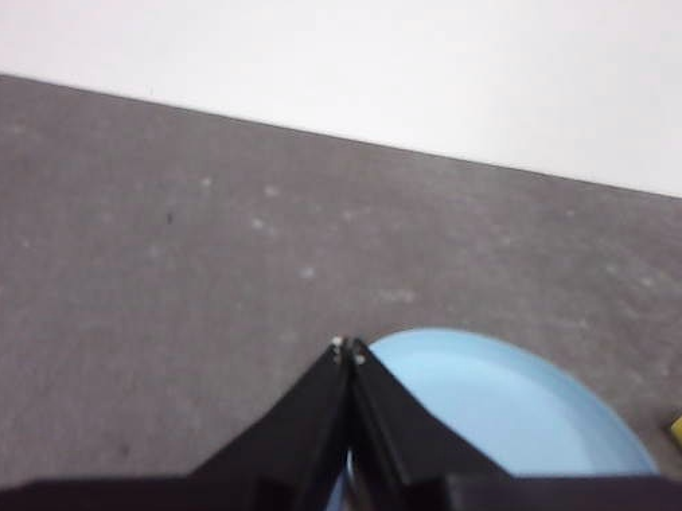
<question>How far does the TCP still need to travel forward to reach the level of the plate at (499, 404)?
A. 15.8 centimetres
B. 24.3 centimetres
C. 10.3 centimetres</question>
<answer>B.</answer>
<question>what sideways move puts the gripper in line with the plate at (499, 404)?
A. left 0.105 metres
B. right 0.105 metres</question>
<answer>B.</answer>
